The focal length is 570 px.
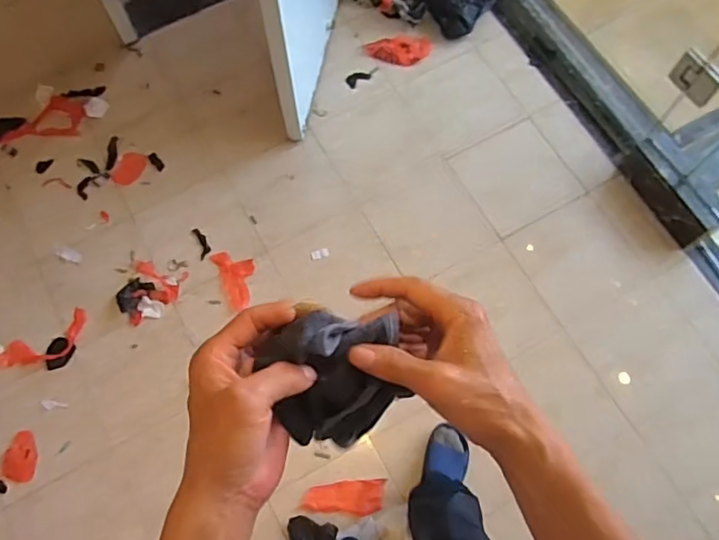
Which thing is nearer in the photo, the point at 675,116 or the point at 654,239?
the point at 654,239

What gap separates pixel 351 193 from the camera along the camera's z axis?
163.4 cm

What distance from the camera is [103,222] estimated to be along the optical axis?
1.613 m

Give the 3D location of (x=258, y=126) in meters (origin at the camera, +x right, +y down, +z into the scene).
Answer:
(-0.310, -0.438, 1.750)

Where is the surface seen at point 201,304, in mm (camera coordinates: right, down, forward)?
(-437, 96, 1544)

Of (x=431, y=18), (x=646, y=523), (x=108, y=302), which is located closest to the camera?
(x=646, y=523)

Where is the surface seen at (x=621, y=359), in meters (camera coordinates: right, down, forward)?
(0.679, 0.235, 1.484)

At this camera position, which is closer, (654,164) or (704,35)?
(654,164)

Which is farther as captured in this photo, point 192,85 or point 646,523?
point 192,85

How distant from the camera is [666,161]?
1573 millimetres

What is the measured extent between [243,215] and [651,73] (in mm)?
1291

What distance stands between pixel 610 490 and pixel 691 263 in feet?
2.152

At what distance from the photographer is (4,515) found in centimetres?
133.9

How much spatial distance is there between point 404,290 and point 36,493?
4.616 ft

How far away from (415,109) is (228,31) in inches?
25.91

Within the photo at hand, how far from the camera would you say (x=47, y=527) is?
1350 mm

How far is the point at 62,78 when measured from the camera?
1.768 meters

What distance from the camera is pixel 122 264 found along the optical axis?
156.6 cm

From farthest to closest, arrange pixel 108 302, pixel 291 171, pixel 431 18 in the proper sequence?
1. pixel 431 18
2. pixel 291 171
3. pixel 108 302

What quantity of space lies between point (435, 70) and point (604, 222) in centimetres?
69.6

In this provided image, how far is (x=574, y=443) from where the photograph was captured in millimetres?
1482

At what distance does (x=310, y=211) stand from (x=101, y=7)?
87.4 cm

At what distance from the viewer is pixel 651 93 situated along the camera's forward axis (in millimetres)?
1757
